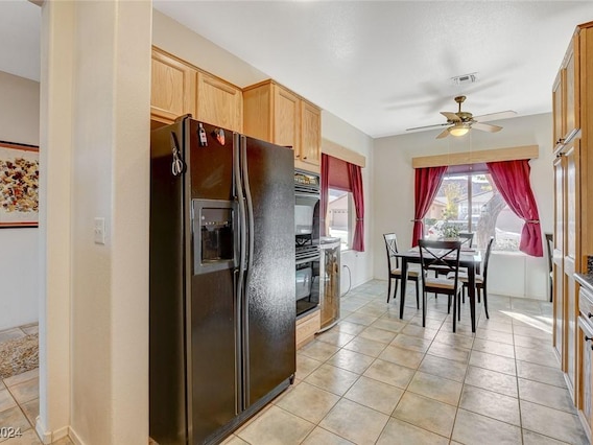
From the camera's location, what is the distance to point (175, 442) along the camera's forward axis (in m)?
1.53

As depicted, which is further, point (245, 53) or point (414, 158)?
point (414, 158)

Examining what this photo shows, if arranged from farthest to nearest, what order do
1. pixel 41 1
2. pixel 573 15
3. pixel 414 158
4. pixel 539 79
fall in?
pixel 414 158 → pixel 539 79 → pixel 573 15 → pixel 41 1

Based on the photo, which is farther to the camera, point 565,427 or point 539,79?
point 539,79

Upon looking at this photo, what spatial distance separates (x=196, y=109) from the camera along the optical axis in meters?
2.26

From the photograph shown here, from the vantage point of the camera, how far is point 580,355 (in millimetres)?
1682

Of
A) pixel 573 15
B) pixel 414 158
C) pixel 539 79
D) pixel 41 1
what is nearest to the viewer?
pixel 41 1

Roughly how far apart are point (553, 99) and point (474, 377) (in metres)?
2.32

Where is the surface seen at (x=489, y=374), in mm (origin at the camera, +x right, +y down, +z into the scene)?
(1524, 1202, 2397)

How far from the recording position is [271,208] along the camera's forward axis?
1980mm

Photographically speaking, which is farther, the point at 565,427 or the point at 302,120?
the point at 302,120

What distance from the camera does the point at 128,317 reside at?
144 cm

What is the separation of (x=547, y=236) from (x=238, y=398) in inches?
180

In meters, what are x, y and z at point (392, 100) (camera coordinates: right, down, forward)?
(1.24, -1.58, 3.94)

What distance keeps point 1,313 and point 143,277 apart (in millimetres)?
2821

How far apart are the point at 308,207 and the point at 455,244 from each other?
5.32ft

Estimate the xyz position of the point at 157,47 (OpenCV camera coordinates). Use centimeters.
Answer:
(-93, -117, 202)

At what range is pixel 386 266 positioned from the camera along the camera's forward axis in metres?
5.65

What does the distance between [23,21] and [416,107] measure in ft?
13.6

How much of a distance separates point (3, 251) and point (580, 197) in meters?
4.77

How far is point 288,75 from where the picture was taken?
10.8 ft

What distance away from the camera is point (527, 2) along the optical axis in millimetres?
2156

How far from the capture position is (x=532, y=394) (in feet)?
6.94
